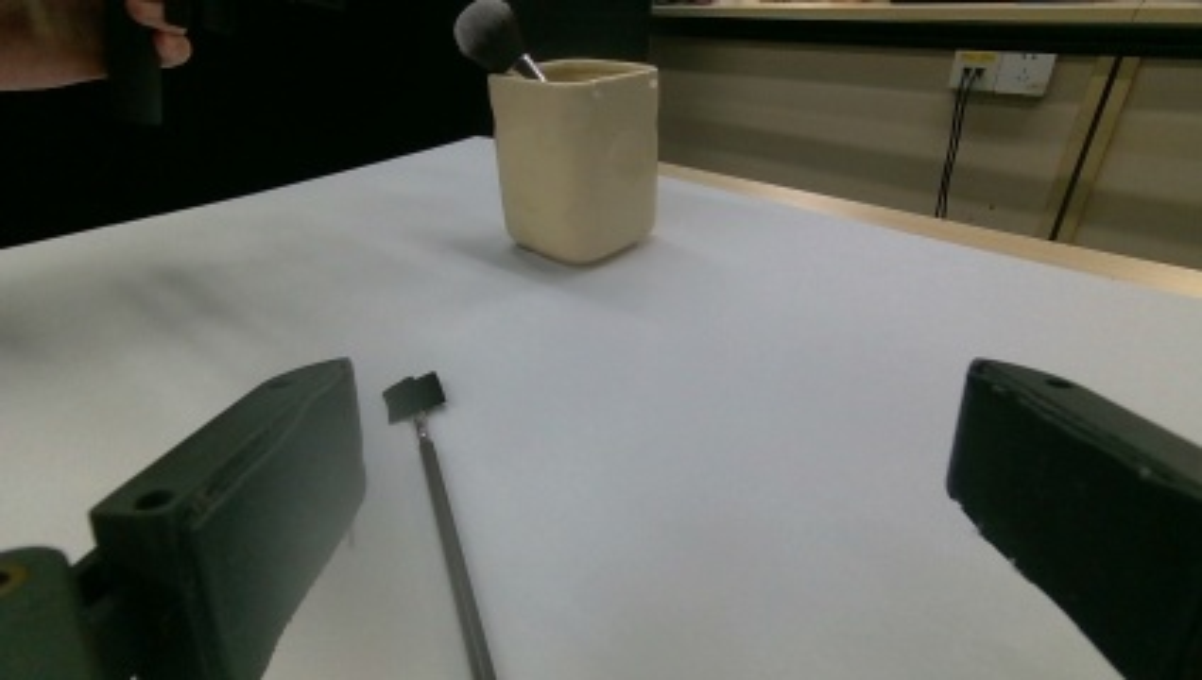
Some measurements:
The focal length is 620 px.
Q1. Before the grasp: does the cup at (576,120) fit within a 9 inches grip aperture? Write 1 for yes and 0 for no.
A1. 1

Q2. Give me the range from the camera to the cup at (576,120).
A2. 13.0 inches.

